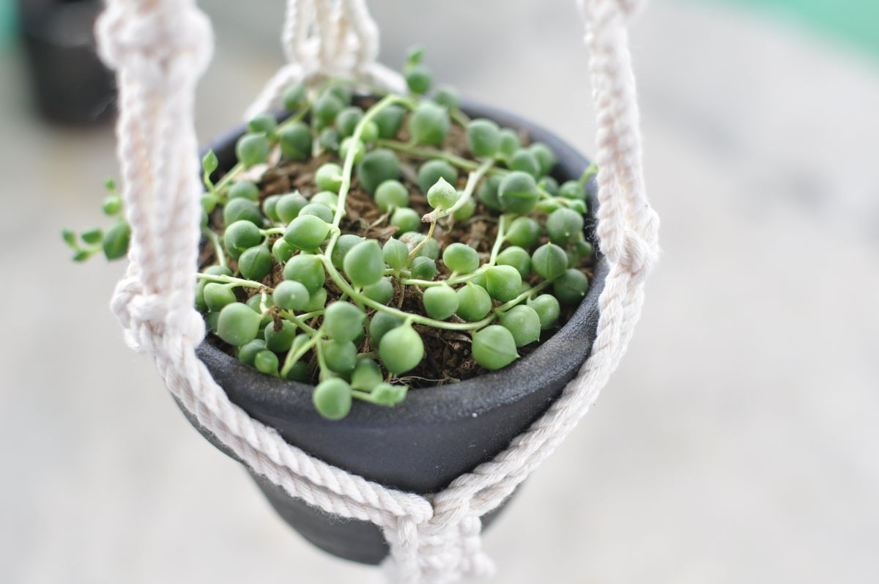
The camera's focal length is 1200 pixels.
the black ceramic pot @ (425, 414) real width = 3.8 inches
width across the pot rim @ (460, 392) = 3.5 inches
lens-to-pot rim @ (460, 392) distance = 11.2 inches
